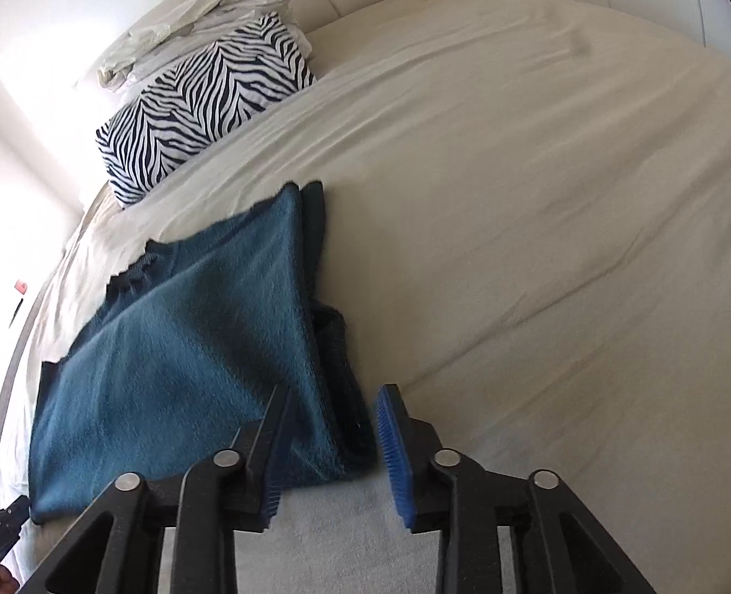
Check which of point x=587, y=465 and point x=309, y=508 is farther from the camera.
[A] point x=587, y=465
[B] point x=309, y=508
B
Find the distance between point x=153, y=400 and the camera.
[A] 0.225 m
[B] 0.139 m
A
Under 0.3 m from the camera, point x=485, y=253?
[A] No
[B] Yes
B
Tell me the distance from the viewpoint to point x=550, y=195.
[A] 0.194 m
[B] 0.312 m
A
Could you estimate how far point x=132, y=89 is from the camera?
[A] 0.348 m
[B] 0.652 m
B
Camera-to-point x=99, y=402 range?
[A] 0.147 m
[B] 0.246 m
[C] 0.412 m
B
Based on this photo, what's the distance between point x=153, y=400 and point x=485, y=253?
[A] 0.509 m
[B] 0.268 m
B
